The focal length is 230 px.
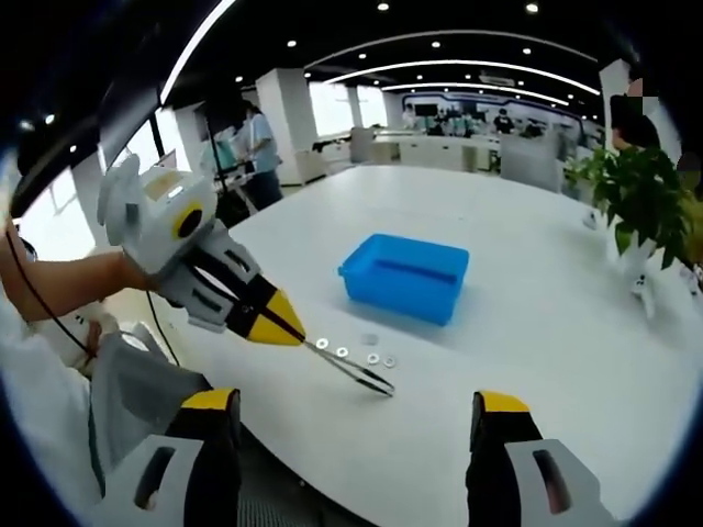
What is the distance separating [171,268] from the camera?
140mm

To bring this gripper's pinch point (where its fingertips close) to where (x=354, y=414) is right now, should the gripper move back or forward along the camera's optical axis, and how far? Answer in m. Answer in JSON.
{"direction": "forward", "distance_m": 0.089}

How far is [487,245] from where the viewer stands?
41.8 cm

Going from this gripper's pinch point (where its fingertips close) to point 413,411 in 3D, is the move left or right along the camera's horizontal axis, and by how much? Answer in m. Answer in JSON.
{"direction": "right", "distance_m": 0.057}

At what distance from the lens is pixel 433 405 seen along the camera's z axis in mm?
207

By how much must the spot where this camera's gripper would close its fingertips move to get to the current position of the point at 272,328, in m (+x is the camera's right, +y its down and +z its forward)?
(-0.071, -0.022, 0.054)

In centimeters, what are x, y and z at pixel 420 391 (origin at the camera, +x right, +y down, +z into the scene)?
(7.1, 12.0, 22.3)

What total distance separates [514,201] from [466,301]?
532mm

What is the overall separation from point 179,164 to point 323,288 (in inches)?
171.28

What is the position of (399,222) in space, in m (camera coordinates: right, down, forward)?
(0.108, -0.138, 0.541)

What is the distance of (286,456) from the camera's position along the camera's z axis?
0.180 m

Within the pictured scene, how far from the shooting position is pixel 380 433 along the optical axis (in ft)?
0.635

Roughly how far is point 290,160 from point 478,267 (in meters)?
3.967

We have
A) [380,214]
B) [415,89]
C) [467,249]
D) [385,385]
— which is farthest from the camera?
[415,89]

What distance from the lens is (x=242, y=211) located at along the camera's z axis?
2102mm

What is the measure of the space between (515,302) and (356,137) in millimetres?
2266

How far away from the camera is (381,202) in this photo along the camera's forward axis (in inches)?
26.25

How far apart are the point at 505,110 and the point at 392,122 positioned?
3061 mm

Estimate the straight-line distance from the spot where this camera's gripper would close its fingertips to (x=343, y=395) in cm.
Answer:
12.8

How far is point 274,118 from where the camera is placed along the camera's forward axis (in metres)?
3.024

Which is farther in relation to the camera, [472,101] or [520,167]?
[472,101]

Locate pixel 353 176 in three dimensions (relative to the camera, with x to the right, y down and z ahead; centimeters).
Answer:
(-0.6, -47.8, 100.0)

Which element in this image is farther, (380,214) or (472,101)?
(472,101)

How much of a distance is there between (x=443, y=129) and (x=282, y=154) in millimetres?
3290

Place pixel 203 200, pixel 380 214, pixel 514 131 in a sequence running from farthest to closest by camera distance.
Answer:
pixel 514 131 > pixel 380 214 > pixel 203 200

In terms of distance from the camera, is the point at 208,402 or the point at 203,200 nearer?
the point at 208,402

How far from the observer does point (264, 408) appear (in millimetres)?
227
